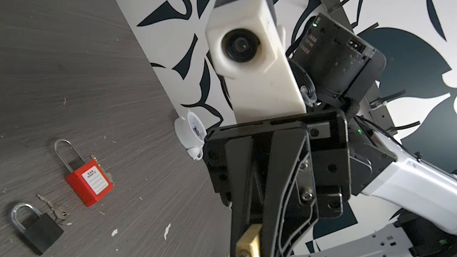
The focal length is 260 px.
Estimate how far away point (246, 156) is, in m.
0.163
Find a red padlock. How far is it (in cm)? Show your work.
Position in the image: (89, 180)
Opposite edges: (66, 179), (93, 158)
Span in pixels = sqrt((93 - 66)^2 + (179 - 158)^2) = 34 px
True span ≈ 4.2 cm
Distance from the camera = focal length * true span / span in pixels = 260 * 4.2 / 34 = 32.1 cm
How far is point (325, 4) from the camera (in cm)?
59.8
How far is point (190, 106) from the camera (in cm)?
75.2
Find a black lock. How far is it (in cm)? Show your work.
Position in the image: (42, 232)
Opposite edges: (15, 205), (52, 244)
Span in pixels = sqrt((52 - 15)^2 + (244 - 205)^2) = 54 px
True span ≈ 5.3 cm
Distance from the camera = focal length * true span / span in pixels = 260 * 5.3 / 54 = 25.5 cm
